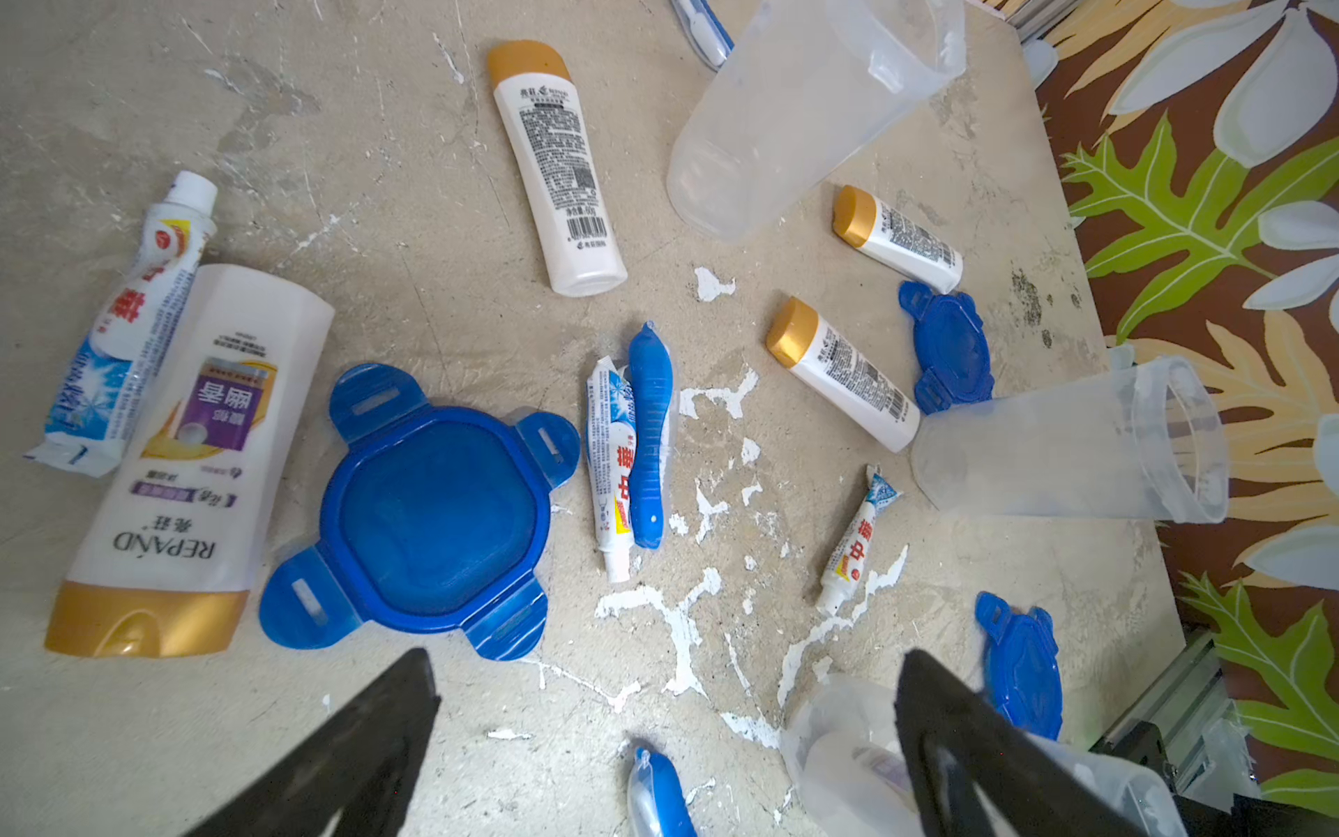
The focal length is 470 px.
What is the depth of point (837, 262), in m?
0.347
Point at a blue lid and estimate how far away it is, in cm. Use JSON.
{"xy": [955, 376], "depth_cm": 37.8}
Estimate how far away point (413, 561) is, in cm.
18.8
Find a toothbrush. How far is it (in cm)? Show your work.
Location: (648, 356)
Edge pixels: (650, 322), (653, 549)
Size in the image = √((653 - 650)² + (549 - 322)²) = 227 px
Real size ≈ 10.7 cm
Distance = focal length · real size / size in the image = 470 · 10.7 / 227 = 22.2 cm
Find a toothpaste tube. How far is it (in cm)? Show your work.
Location: (844, 573)
Edge pixels: (827, 615), (884, 479)
Size in the image = √((884 - 827)² + (615 - 479)²) = 147 px
Real size ≈ 9.0 cm
Distance = focal length · real size / size in the image = 470 · 9.0 / 147 = 28.8 cm
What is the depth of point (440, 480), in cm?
19.8
